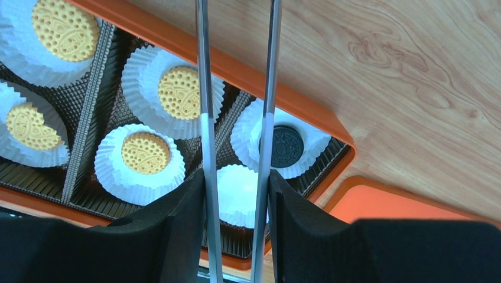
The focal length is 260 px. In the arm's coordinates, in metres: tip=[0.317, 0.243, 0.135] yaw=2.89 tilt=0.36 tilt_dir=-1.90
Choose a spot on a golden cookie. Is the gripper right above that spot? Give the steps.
Golden cookie: pixel (178, 86)
Spot straight below the gripper: (238, 121)
Gap right in the image ≈ -0.053 m
Gap up in the image ≈ 0.022 m
Image right, in the arm's axes = (cos(yaw), sin(yaw)) = (cos(2.89), sin(2.89)) = (-0.969, 0.249)
Image up, in the arm's axes = (-sin(yaw), cos(yaw)) = (-0.249, -0.969)
Move = gap right × image right + gap up × image up = -0.053 × (-0.969, 0.249) + 0.022 × (-0.249, -0.969) = (0.046, -0.035) m
Target = tip + move = (0.317, 0.243) + (0.046, -0.035) = (0.363, 0.208) m
Length of the move = √(0.046² + (-0.035)²) = 0.058 m
Lined up (within 0.02 m)? 0.058 ≥ 0.02, so no
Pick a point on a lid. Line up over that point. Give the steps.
Lid: pixel (364, 198)
Spot straight below the gripper: (238, 121)
Gap right in the image ≈ 0.153 m
Gap up in the image ≈ -0.127 m
Image right, in the arm's axes = (cos(yaw), sin(yaw)) = (cos(2.89), sin(2.89)) = (-0.969, 0.249)
Image up, in the arm's axes = (-sin(yaw), cos(yaw)) = (-0.249, -0.969)
Move = gap right × image right + gap up × image up = 0.153 × (-0.969, 0.249) + (-0.127) × (-0.249, -0.969) = (-0.117, 0.161) m
Target = tip + move = (0.317, 0.243) + (-0.117, 0.161) = (0.200, 0.404) m
Length of the move = √((-0.117)² + 0.161²) = 0.199 m
Lined up already (within 0.02 m)? 0.199 ≥ 0.02, so no
